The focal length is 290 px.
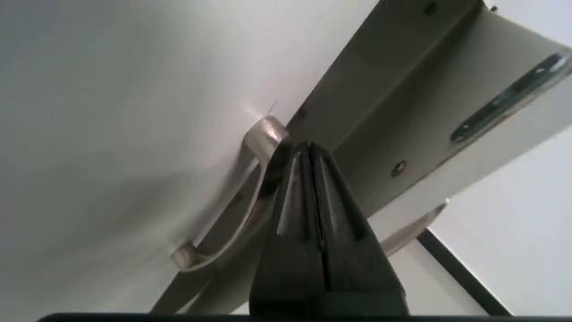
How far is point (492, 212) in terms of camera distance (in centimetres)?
103.1

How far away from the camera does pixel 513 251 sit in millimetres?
1019

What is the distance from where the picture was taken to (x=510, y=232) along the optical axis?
101.0 cm

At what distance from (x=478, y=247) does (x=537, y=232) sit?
0.192 m

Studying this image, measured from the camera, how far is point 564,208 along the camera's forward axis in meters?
0.909

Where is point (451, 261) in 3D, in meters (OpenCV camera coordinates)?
(0.669, 0.390, 1.152)

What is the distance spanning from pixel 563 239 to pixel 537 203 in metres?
0.137

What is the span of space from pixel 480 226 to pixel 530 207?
0.174 metres

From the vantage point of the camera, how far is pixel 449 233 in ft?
3.729

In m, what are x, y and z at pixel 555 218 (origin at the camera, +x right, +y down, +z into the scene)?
(0.874, 0.176, 0.925)

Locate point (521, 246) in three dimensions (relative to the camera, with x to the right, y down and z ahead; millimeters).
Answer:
(826, 287, 1000)

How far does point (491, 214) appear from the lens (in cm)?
104.1

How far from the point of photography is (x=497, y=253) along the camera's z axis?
1051 mm

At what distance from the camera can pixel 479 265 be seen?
1.104 meters

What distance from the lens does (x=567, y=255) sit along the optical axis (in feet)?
2.989
